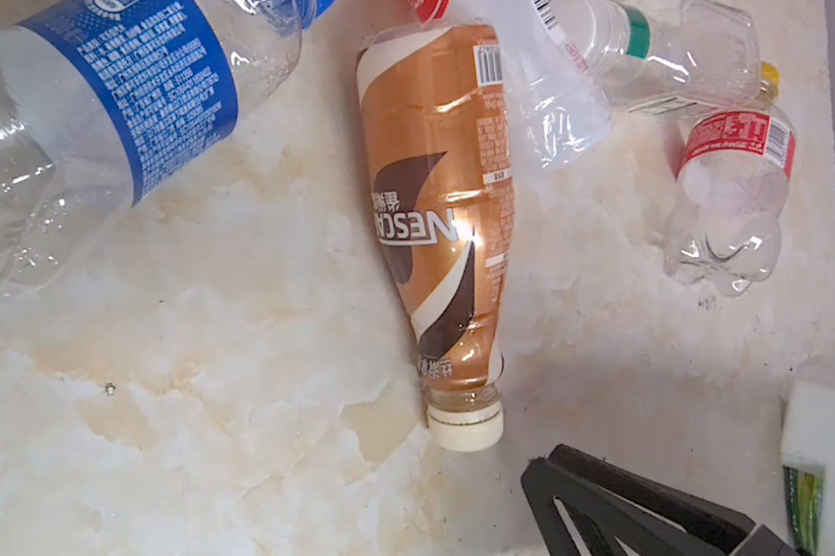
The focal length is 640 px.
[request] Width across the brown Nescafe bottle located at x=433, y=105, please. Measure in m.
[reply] 0.051 metres
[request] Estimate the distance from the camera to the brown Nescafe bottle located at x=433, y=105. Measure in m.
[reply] 0.239 metres
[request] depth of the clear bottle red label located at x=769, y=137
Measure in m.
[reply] 0.399 metres
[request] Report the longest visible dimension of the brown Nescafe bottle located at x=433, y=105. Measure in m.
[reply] 0.166 metres
